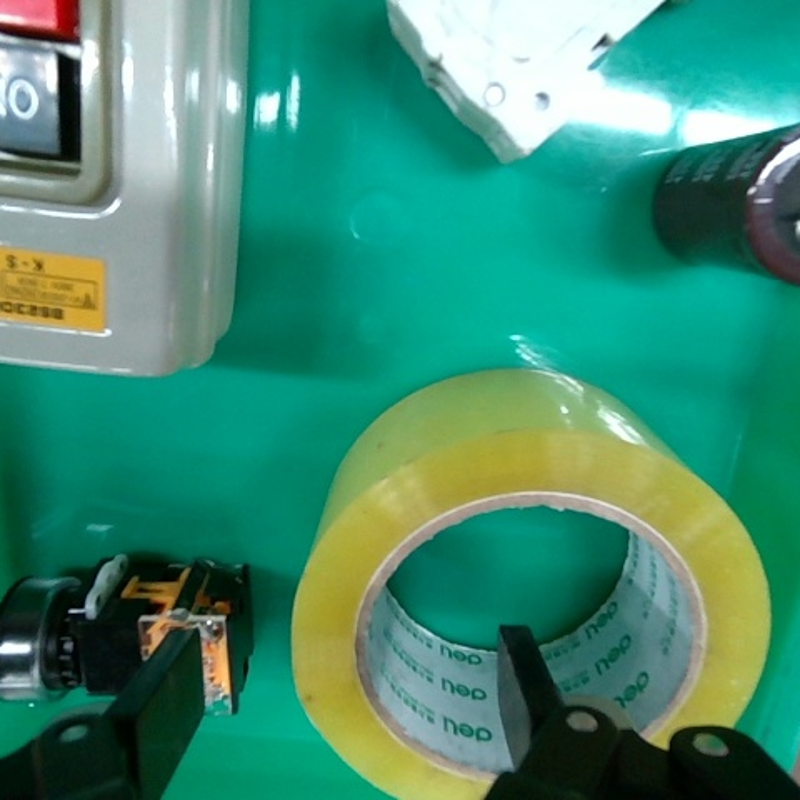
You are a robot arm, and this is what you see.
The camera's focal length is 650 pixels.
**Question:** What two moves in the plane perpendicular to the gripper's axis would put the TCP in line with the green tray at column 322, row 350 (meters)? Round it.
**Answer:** Left by 0.01m, then up by 0.08m

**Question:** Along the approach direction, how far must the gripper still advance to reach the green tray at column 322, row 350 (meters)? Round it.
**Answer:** About 0.02m

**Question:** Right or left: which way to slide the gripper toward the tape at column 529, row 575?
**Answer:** Right

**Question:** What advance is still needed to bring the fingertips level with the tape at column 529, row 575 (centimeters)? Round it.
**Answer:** About 3cm

